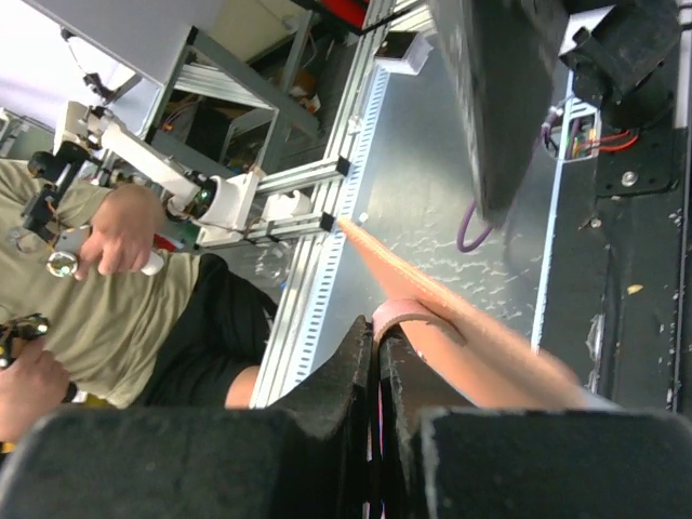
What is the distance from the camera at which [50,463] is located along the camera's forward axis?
33mm

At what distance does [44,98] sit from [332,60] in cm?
169.8

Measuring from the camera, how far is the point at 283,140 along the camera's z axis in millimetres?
2505

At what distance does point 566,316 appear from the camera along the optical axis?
452 millimetres

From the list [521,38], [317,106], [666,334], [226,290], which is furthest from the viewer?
[317,106]

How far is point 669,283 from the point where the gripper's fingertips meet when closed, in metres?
0.376

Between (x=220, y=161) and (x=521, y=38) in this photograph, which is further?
(x=220, y=161)

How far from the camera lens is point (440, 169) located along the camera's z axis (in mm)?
660

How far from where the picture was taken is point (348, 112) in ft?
2.925

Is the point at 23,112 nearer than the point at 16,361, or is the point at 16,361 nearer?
the point at 16,361

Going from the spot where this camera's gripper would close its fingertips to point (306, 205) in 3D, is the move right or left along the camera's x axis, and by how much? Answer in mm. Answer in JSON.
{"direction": "left", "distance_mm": 81}

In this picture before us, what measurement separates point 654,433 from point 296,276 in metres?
0.791

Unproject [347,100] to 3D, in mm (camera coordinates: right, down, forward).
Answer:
(5, -309, 911)

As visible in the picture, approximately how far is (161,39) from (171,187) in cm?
138.5

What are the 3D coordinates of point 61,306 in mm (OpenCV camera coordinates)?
(-552, 92, 945)

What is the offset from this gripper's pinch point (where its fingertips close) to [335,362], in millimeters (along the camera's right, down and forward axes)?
(-13, 2, -48)

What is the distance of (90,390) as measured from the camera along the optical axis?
1041 mm

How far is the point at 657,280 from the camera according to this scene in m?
0.406

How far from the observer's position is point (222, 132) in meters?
2.872

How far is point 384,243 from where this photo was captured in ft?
2.244

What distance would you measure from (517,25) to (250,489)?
0.140 meters

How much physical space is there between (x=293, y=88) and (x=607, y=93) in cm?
251.8

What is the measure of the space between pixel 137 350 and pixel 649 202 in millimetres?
951

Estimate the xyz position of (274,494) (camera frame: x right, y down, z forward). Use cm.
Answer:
(-0.5, 1.5, 3.1)

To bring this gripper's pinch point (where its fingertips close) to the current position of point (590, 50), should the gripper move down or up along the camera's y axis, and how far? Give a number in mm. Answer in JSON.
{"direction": "up", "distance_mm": 197}

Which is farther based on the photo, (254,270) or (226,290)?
(254,270)

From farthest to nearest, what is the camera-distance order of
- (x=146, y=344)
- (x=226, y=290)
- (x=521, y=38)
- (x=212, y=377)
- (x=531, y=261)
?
(x=226, y=290) > (x=146, y=344) > (x=212, y=377) > (x=531, y=261) > (x=521, y=38)
